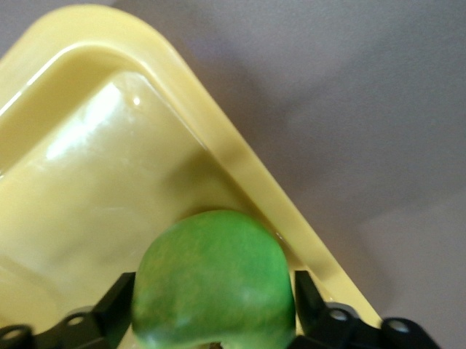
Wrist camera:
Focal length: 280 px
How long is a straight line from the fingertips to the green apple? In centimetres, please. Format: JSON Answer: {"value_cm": 5.6}
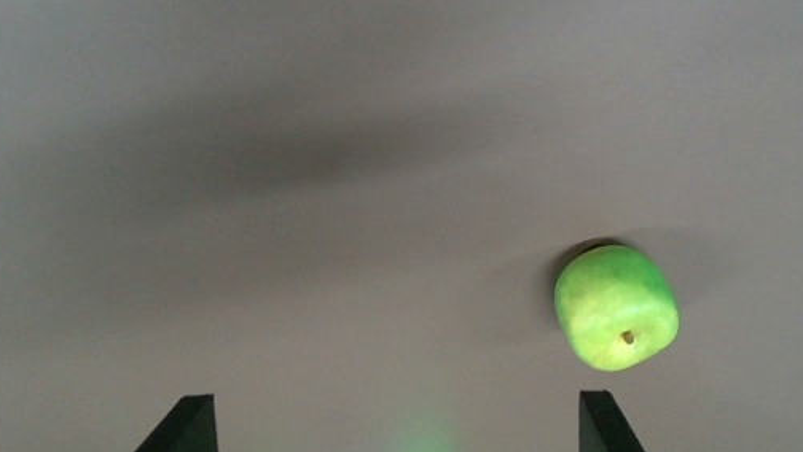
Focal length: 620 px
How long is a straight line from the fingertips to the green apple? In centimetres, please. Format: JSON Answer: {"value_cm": 25.9}
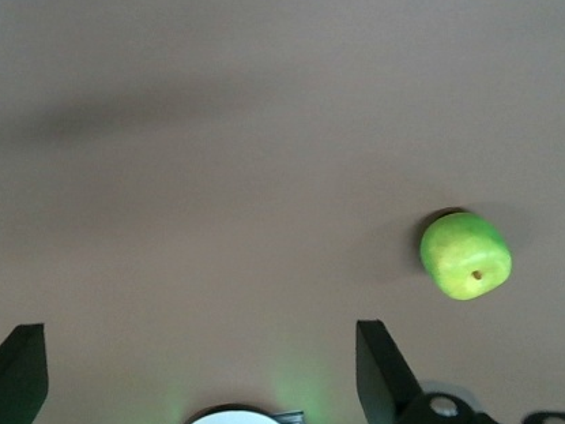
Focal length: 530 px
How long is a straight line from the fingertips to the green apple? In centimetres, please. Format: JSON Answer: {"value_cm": 39.7}
